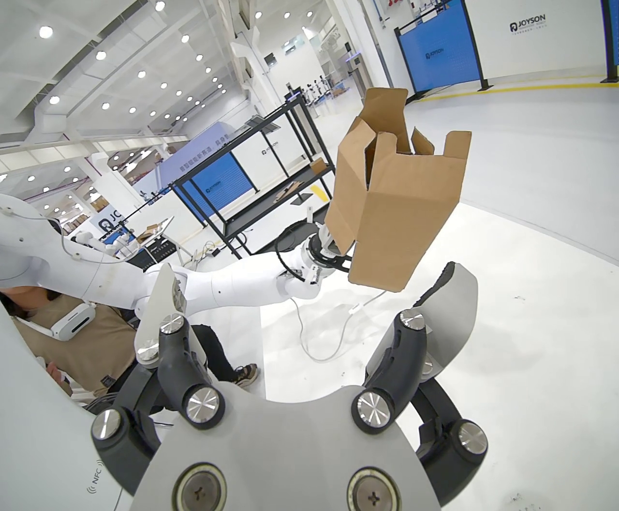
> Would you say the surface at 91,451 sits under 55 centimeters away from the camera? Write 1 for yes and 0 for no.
1
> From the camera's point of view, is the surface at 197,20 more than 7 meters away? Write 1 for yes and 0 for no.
0
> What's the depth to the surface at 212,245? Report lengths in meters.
3.412
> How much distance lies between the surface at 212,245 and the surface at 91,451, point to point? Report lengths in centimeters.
329.3
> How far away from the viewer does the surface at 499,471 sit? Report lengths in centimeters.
21.8
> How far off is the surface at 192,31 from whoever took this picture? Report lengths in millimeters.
4530
